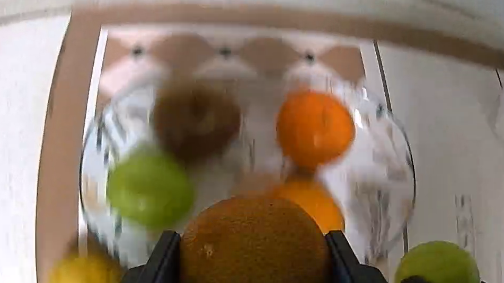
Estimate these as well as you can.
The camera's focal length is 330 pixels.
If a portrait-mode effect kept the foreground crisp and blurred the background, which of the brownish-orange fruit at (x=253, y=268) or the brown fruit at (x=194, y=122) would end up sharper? the brownish-orange fruit
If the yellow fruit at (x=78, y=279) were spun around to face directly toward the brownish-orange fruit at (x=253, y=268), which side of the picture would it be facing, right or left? right
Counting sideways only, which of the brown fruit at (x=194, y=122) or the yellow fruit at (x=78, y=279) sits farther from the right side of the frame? the yellow fruit
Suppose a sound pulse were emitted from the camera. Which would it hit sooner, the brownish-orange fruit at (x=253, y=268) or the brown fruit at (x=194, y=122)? the brownish-orange fruit
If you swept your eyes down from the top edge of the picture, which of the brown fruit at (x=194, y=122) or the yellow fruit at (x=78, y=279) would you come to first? the brown fruit
